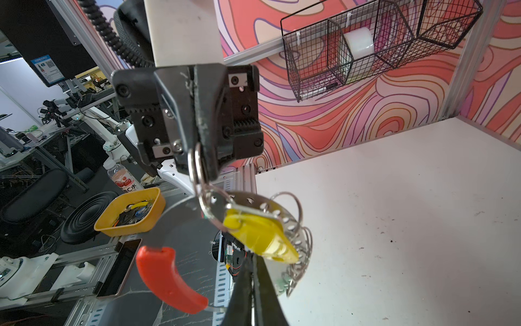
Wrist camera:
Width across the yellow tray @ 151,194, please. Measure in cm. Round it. about 26 centimeters
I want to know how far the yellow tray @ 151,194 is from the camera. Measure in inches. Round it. about 29 inches
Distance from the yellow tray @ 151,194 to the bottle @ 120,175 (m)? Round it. about 0.15 meters
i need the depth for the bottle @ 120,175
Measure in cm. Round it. about 75 centimeters
